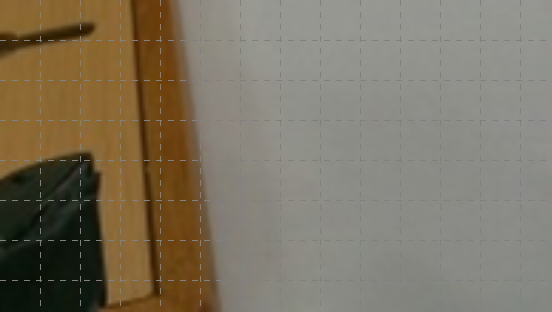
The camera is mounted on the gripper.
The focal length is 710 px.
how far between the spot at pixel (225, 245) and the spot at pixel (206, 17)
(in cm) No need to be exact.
8
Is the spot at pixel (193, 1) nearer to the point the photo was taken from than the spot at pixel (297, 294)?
nope
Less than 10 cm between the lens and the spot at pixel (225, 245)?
nope
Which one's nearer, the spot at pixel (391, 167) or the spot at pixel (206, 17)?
spot at pixel (391, 167)
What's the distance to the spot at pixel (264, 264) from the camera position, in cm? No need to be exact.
16
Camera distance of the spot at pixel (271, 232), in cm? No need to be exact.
16
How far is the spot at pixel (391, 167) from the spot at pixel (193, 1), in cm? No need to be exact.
8
